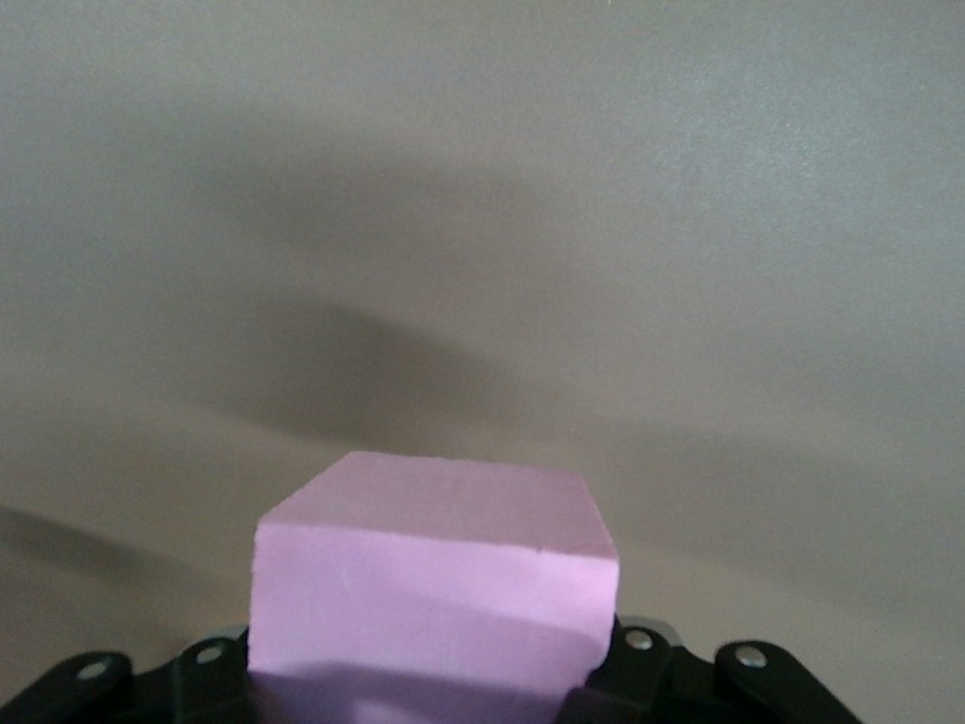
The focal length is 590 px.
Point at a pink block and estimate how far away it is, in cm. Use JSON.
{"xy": [430, 592], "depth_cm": 10.3}
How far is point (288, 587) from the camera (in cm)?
10.3
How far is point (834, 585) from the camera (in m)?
0.304
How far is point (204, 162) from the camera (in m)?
0.262
